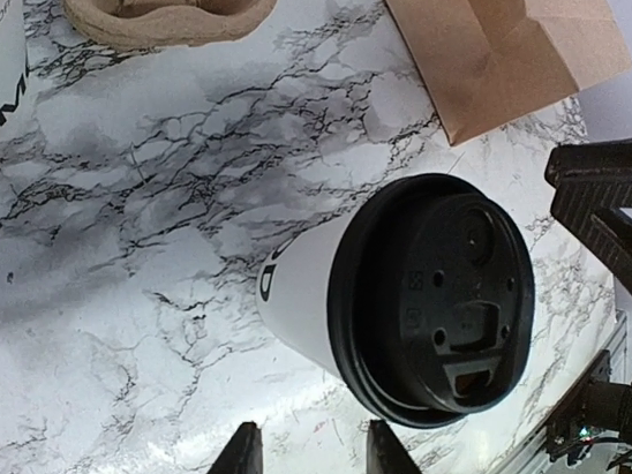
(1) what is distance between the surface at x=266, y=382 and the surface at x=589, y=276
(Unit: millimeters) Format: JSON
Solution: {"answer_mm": 443}
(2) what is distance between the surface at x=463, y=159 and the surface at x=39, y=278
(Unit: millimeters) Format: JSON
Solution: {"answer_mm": 304}
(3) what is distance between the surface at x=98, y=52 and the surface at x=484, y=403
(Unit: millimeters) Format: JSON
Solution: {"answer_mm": 239}
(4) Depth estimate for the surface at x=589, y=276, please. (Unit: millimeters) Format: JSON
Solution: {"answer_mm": 423}
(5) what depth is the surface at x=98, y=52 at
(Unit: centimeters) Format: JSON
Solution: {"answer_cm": 17.2}
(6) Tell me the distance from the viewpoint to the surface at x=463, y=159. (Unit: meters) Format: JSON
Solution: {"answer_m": 0.301}
